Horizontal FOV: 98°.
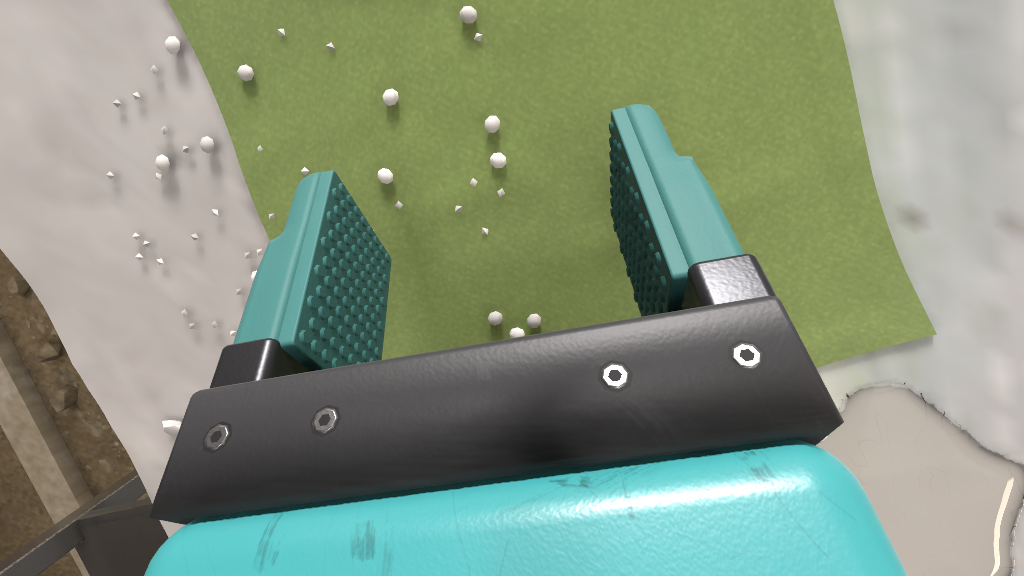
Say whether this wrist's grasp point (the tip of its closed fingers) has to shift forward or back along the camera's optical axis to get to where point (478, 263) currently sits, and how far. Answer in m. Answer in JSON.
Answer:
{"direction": "forward", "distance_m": 0.068}

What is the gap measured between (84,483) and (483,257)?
5.241ft

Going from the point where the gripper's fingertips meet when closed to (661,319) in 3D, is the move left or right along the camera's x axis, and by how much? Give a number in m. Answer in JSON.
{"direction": "right", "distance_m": 0.030}

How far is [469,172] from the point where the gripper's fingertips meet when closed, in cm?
6.4

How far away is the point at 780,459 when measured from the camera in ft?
0.18

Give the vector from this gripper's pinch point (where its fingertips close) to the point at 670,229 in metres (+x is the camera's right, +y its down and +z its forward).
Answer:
(0.037, 0.016, -0.043)

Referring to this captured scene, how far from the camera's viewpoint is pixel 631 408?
0.197ft

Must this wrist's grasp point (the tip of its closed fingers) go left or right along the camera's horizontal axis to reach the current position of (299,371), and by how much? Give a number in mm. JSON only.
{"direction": "left", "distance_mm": 35}

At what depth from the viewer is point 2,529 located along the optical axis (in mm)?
1256

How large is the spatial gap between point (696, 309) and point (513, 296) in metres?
0.13

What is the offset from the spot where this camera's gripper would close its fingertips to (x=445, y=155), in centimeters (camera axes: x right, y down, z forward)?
(-2.0, -2.9, 5.9)

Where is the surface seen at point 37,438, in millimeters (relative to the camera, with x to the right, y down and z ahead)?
(-1195, 379, 1137)

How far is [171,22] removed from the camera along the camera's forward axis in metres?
0.18

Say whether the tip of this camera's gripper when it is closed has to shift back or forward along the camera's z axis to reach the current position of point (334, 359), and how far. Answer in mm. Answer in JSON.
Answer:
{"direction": "back", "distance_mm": 29}

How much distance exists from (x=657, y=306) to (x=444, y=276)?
12.2 centimetres

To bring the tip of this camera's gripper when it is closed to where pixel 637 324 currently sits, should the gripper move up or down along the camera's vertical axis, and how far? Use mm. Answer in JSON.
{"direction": "down", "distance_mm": 32}

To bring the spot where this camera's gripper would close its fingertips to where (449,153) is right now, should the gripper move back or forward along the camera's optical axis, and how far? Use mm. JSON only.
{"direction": "forward", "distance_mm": 59}

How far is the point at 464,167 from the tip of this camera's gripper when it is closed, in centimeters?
6.5

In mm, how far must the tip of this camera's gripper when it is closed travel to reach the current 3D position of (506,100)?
72

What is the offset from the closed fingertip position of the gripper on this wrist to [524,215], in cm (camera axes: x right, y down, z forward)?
(1.3, -0.4, 6.2)
